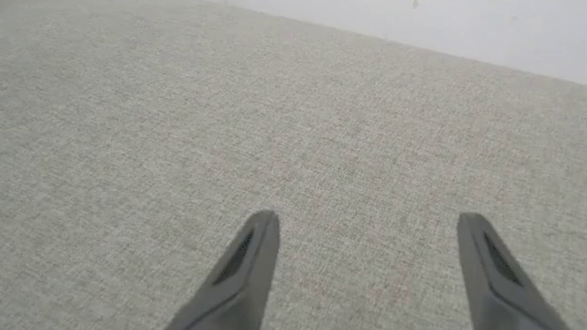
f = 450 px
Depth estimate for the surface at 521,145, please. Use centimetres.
About 20.5 cm.

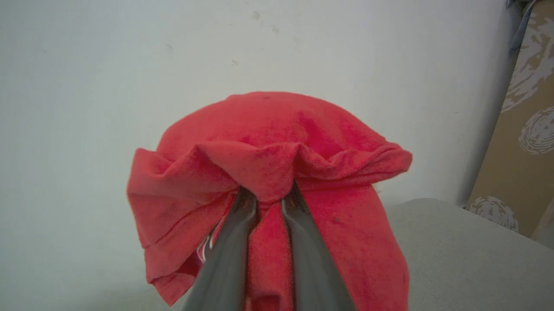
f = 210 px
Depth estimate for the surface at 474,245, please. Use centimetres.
About 44.7 cm.

